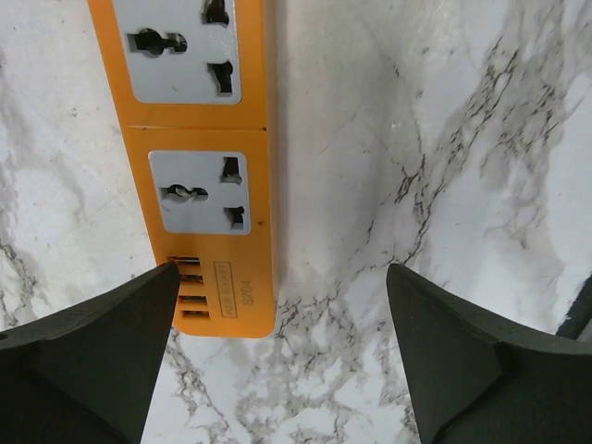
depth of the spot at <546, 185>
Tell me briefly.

15.6 cm.

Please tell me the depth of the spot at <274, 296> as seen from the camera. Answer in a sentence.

I'd say 15.8 cm.

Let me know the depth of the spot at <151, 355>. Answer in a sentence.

The depth is 12.1 cm.

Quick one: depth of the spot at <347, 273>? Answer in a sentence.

It's 18.9 cm away.

